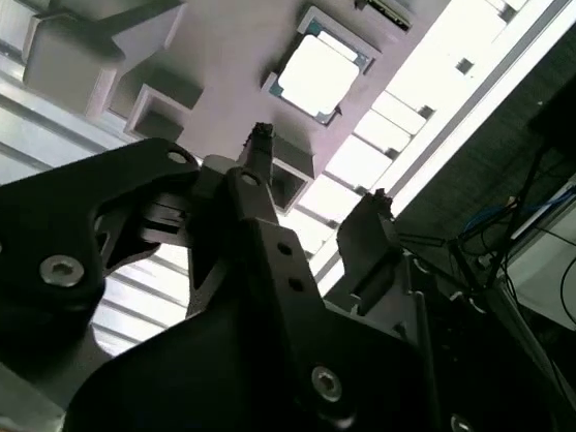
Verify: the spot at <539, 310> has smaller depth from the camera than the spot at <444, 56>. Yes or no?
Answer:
No.
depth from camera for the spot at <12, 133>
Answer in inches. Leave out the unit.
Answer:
12.4
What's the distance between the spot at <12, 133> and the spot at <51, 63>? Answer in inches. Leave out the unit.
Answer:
8.4
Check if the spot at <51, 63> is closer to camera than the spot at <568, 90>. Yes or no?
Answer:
Yes.
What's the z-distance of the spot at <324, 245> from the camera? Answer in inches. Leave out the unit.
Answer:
14.7
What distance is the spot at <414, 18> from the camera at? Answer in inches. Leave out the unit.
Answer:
9.5
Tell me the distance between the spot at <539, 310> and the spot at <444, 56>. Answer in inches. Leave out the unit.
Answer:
55.7
